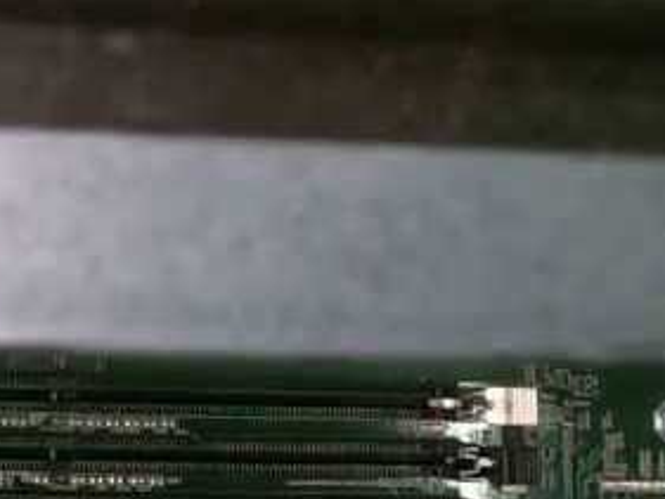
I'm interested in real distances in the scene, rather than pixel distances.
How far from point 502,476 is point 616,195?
5.73 inches

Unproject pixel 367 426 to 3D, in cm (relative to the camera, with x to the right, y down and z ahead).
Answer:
(0.6, 3.3, 17.9)

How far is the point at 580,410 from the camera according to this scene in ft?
0.628

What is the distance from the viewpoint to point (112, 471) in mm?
167

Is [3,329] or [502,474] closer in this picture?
[3,329]

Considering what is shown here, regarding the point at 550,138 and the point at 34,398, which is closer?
the point at 550,138

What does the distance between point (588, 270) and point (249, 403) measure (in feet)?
0.486

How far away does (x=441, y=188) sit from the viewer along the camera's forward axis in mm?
30

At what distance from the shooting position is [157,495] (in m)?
0.169

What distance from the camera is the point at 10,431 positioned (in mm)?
164

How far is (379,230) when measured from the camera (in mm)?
30

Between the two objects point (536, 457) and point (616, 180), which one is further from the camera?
point (536, 457)

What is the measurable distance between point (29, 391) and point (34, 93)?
0.149 m

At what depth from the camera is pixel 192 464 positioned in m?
0.171

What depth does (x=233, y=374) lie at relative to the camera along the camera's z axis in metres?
0.175

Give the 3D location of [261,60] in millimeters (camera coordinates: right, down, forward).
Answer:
(-2, -6, 29)

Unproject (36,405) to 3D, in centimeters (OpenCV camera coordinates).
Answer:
(-5.4, 2.8, 16.6)

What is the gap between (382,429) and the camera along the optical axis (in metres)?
0.179

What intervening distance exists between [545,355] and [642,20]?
0.011 m
